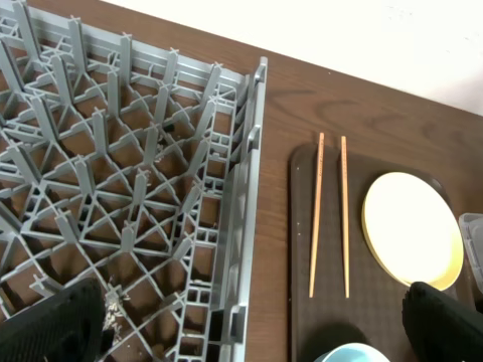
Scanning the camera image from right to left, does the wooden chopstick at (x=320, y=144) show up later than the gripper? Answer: No.
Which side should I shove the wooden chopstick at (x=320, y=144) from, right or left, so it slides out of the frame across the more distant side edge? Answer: Right.
